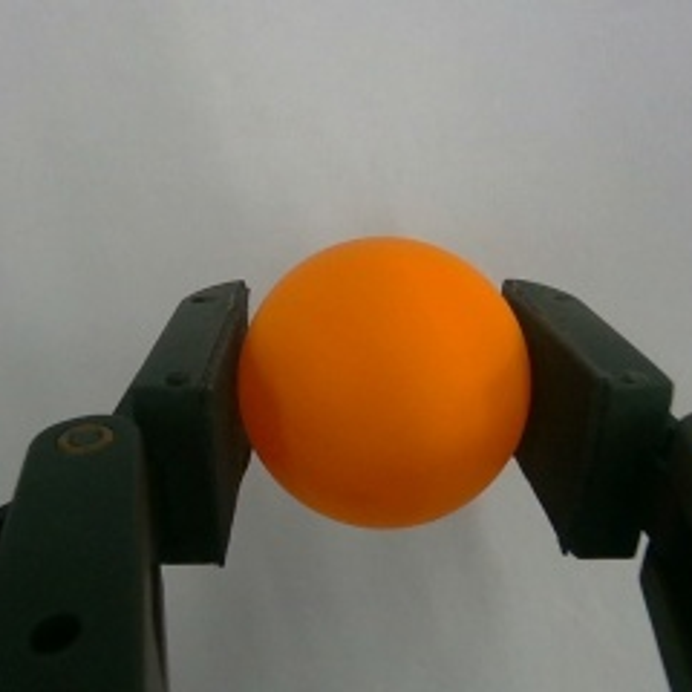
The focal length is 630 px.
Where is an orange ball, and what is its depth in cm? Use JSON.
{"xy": [384, 376], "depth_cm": 8.4}
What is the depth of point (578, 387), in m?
0.08
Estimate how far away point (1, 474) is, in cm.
14.9
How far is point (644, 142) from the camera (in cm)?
14.5
